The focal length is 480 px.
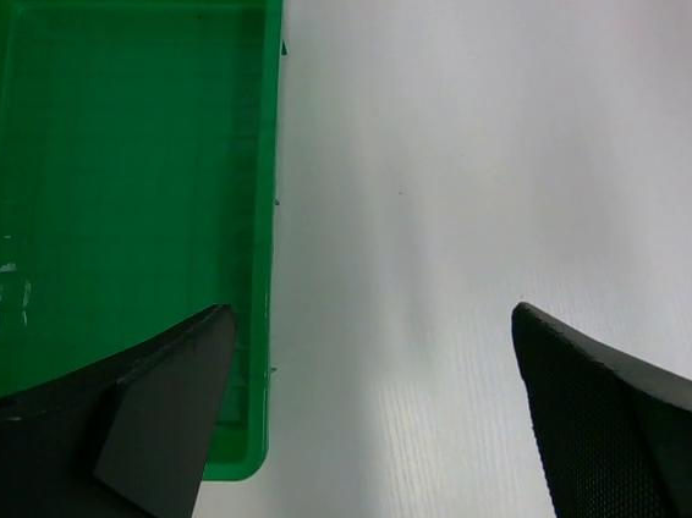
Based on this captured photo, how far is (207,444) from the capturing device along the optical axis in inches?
5.08

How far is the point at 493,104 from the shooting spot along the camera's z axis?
37.9 cm

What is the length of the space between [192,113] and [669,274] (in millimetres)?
395

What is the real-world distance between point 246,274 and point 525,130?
247 mm

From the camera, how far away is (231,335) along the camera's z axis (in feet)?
0.494

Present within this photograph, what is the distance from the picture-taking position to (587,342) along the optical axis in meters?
0.107

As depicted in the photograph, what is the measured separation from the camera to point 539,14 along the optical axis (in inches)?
15.26

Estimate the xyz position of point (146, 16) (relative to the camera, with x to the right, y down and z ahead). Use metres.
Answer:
(-0.164, -0.200, 0.395)

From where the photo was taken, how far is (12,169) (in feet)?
1.249

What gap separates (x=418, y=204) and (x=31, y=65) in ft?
1.091

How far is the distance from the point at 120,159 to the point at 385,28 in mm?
238

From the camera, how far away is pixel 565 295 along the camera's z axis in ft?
1.173

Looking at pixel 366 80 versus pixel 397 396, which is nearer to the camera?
pixel 397 396

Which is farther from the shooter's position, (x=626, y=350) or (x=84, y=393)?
(x=626, y=350)

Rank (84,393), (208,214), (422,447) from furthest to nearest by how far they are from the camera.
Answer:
1. (208,214)
2. (422,447)
3. (84,393)

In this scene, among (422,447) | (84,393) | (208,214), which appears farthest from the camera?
(208,214)

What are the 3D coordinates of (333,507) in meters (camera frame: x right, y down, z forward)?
(-0.009, 0.179, 0.343)

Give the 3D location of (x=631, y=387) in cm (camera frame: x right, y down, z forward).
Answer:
(5.0, 2.2, 8.1)

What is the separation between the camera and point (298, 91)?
38.5 cm

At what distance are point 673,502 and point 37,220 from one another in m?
0.425

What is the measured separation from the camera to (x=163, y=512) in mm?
103

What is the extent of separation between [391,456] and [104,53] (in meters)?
0.390

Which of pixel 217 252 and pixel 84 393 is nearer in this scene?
pixel 84 393
